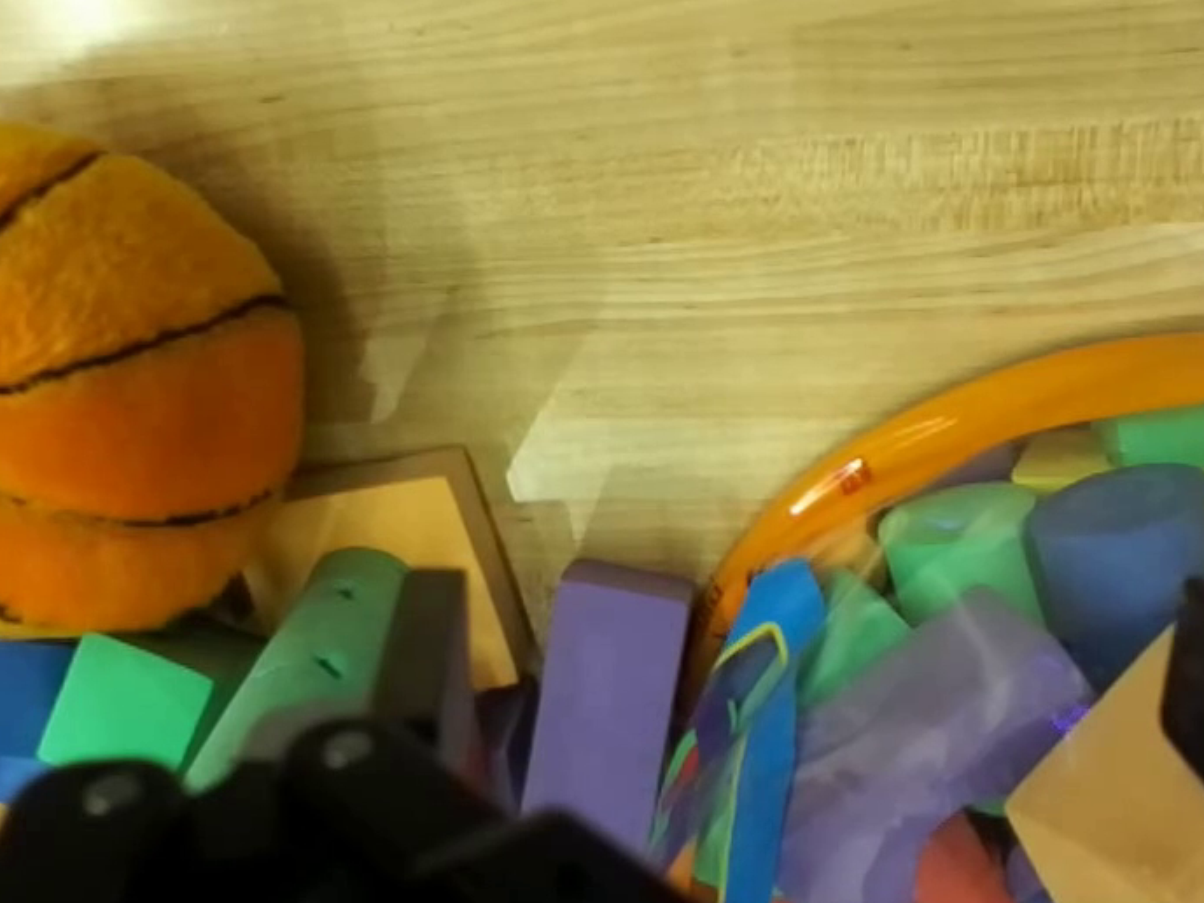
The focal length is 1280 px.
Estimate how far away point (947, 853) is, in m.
0.270
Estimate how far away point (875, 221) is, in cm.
33.0
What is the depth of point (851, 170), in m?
0.325
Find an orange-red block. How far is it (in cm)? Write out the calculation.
Position in the image: (958, 870)
Edge pixels: (916, 868), (1003, 868)
Size in the image = 1003 - 916 = 87 px
True size ≈ 1.9 cm
Distance = focal length × true size / size in the image = 1280 × 1.9 / 87 = 28.0 cm
